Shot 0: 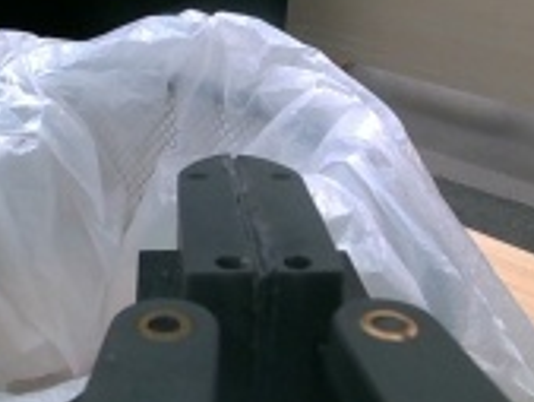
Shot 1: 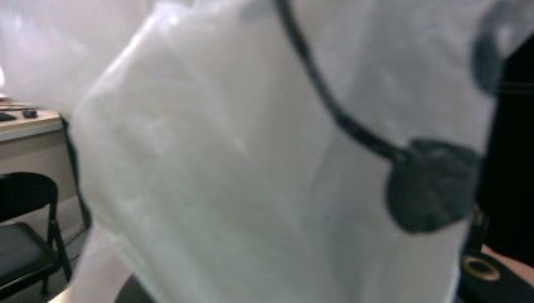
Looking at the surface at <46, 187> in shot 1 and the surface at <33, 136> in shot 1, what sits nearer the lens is the surface at <46, 187> in shot 1.
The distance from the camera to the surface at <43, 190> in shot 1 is 0.859 metres.
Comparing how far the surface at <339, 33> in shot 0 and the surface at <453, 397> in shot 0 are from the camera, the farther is the surface at <339, 33> in shot 0.
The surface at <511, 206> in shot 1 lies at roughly 0.949 metres from the camera.
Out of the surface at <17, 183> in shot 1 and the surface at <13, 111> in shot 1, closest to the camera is the surface at <17, 183> in shot 1.
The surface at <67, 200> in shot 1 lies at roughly 1.593 metres from the camera.
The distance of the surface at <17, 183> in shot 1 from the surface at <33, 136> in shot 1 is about 0.813 metres.
